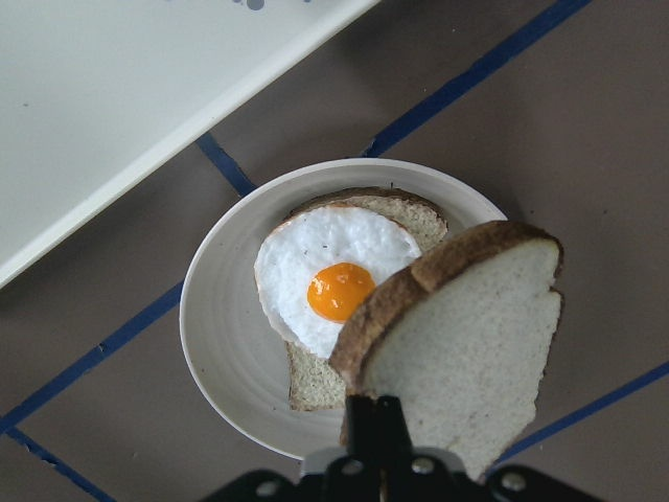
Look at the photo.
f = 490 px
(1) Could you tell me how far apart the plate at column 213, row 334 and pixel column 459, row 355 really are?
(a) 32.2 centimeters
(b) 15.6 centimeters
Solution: b
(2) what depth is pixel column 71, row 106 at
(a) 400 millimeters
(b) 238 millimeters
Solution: b
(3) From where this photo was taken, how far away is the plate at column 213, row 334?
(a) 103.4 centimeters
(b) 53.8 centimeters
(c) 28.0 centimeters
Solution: c
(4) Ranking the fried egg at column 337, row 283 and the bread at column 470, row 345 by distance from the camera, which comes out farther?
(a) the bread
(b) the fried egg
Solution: b
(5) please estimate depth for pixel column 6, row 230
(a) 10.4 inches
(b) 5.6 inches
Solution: a
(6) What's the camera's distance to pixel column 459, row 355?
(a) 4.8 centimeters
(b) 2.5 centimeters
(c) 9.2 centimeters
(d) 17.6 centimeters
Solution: d
